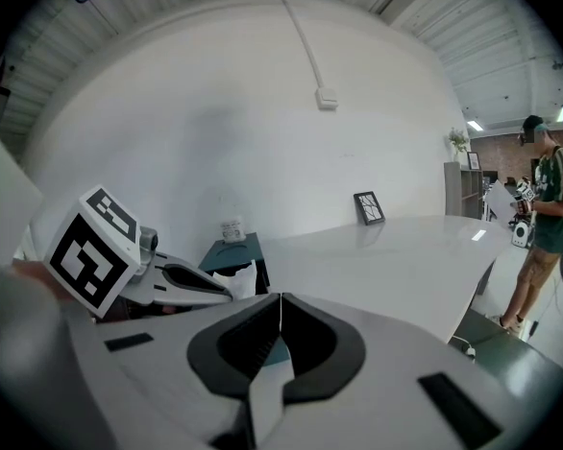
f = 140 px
The segment joining point (377, 284) and the paper @ (237, 282) has a length of 25.8 cm.
The segment joining point (396, 241) and point (334, 279) has a length of 28.1 cm.
The segment joining point (229, 231) and point (364, 206) has a length of 57.9 cm.
The segment joining point (272, 181) and point (199, 290) has a length of 48.7 cm.
The scene depth at point (364, 206) is 61.0 cm.
In this photo, of the paper @ (237, 282) and point (334, 279), the one closer to the camera is the paper @ (237, 282).
The camera is separated from point (199, 290) by 14.3 cm.
